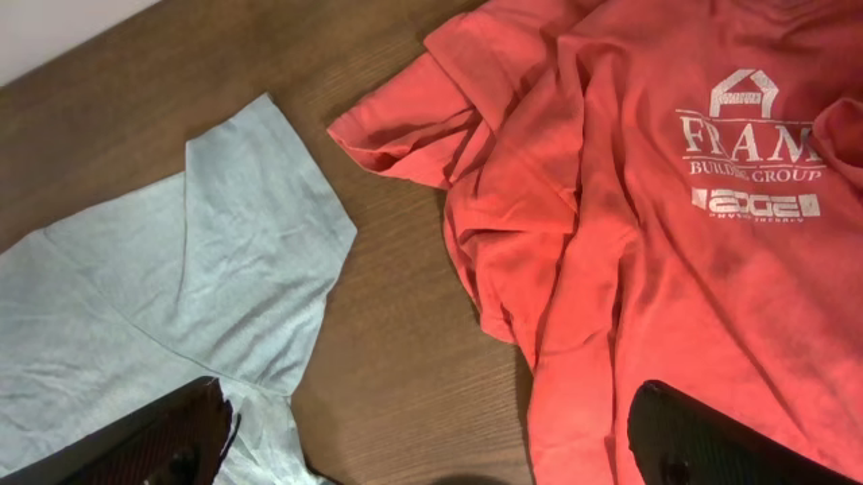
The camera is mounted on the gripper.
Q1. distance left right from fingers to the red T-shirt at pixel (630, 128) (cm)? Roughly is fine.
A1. 12 to the right

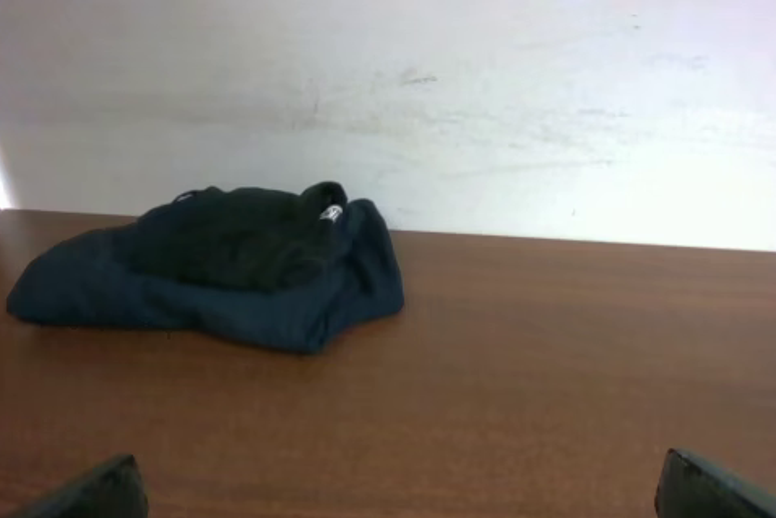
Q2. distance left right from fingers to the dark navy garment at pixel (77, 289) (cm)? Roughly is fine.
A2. 26 to the left

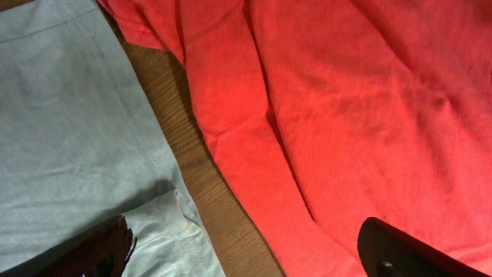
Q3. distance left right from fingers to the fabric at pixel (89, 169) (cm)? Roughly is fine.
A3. 12 to the left

